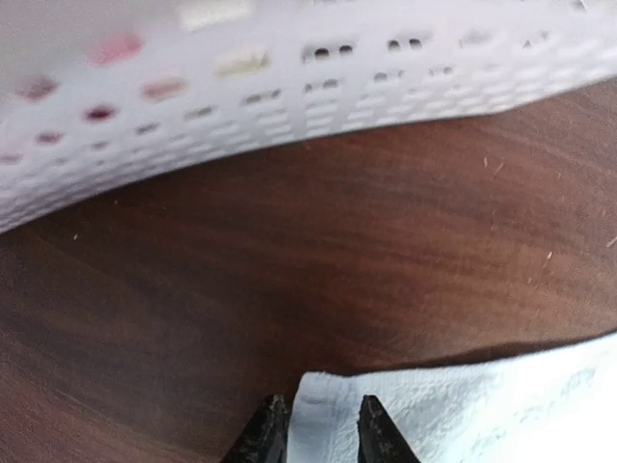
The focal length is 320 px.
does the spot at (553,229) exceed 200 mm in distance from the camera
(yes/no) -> No
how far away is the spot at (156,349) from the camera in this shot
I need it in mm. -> Roughly 108 mm
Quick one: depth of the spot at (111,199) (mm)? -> Roughly 114 mm
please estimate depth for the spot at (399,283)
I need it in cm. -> Roughly 10.7 cm
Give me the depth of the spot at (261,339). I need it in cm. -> Roughly 10.7 cm
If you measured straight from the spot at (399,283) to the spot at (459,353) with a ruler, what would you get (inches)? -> Roughly 1.4 in
